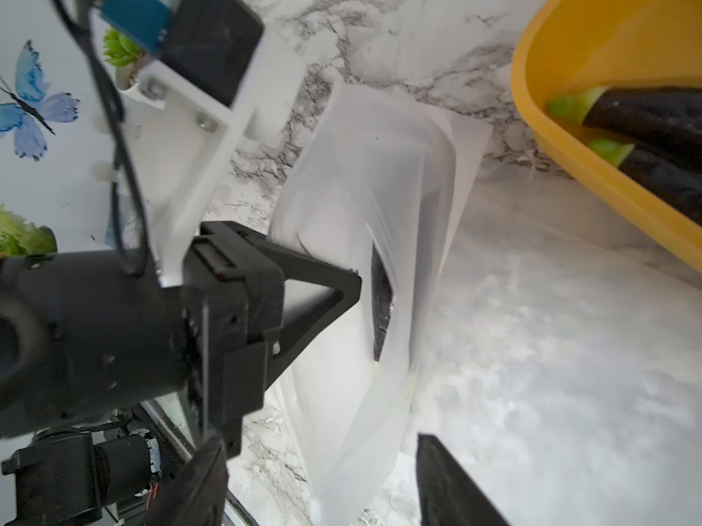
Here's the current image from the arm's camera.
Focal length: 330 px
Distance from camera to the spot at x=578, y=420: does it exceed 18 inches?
nope
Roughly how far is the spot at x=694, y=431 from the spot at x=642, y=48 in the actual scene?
Best guess: 8.8 inches.
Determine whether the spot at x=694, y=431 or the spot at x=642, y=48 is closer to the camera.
The spot at x=694, y=431, it seems.
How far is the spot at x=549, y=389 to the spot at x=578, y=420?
Close to 0.8 inches.
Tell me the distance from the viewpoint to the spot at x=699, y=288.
The camera is 8.6 inches from the spot at x=699, y=288.
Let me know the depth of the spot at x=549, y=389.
Roughly 9.4 inches from the viewpoint.
